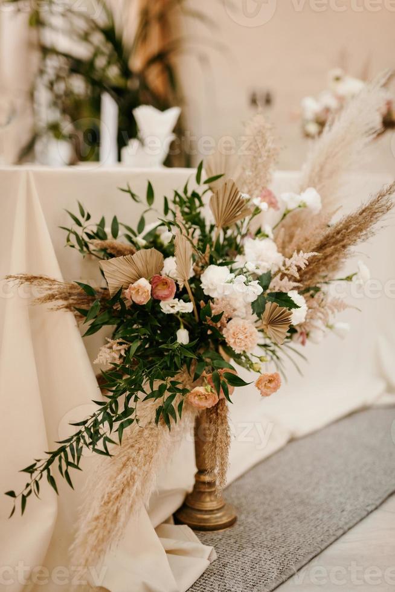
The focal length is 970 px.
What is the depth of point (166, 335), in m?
1.96
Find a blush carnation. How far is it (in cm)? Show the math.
Position in the image: (241, 335)
Endpoints: (228, 322), (253, 348)
Size in pixels = sqrt((253 - 228)^2 + (348 - 322)^2) = 36 px
True size ≈ 7.0 cm
Depth = focal length * true size / size in pixels = 970 * 7.0 / 36 = 188.6 cm
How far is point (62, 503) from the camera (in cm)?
195.9
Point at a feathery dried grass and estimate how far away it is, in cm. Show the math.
Position in the image: (125, 482)
Endpoints: (73, 563), (185, 405)
Size in pixels = sqrt((185 - 73)^2 + (563 - 405)^2) = 194 px
True size ≈ 34.9 cm
Depth = focal length * true size / size in pixels = 970 * 34.9 / 194 = 174.5 cm
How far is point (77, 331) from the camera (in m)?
1.99
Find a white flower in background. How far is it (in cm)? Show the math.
Position in the image: (262, 254)
Endpoints: (244, 243), (280, 265)
Size in pixels = sqrt((280 - 244)^2 + (265 - 243)^2) = 42 px
True size ≈ 8.8 cm
Depth = focal length * true size / size in pixels = 970 * 8.8 / 42 = 203.2 cm
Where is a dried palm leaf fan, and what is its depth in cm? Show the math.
Position in the image: (131, 268)
Endpoints: (105, 278), (162, 257)
Size in pixels = sqrt((162 - 105)^2 + (278 - 257)^2) = 61 px
True size ≈ 11.7 cm
Depth = focal length * true size / size in pixels = 970 * 11.7 / 61 = 186.0 cm
